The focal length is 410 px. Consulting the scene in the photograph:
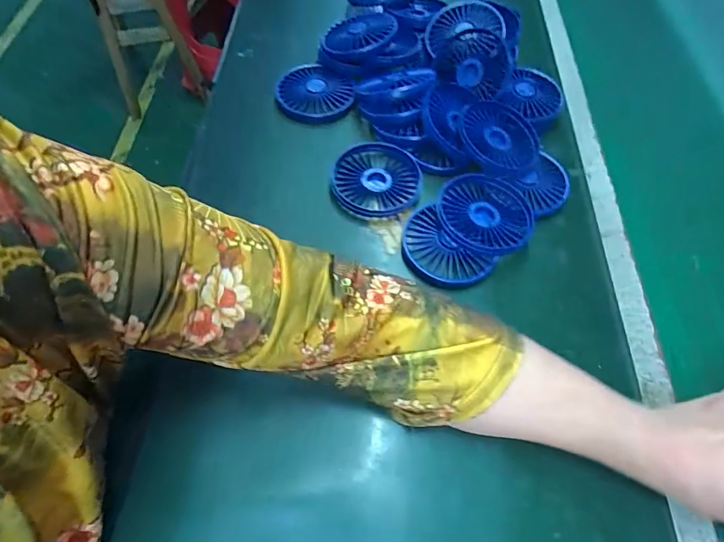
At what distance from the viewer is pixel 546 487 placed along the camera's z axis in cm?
27.9

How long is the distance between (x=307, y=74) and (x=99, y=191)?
332mm

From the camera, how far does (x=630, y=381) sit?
323 millimetres

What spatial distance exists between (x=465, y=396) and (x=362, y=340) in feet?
0.257

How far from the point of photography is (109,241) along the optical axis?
0.185 m

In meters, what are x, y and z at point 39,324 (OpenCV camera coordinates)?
(-0.138, 0.023, 0.183)

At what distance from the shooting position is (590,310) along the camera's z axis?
35.4cm

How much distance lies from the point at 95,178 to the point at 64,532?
192 millimetres

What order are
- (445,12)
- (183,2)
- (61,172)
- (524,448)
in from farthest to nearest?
(183,2), (445,12), (524,448), (61,172)

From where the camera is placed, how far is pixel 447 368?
26.2cm

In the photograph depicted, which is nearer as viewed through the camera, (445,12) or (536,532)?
(536,532)

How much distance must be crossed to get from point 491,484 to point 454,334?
4.49 inches

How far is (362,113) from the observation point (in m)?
0.443

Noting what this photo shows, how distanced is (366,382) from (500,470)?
0.116m

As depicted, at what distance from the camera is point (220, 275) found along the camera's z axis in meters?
0.215

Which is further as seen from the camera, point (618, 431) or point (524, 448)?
point (524, 448)

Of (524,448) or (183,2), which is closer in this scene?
(524,448)

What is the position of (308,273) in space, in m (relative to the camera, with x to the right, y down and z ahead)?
(-0.031, 0.002, 0.242)

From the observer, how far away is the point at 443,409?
0.878 ft

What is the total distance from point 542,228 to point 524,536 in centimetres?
25.9

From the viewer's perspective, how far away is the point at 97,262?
182mm

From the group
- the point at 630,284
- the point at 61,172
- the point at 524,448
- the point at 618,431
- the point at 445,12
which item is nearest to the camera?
the point at 61,172

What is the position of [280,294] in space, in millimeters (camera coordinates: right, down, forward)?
(-44, 13, 228)
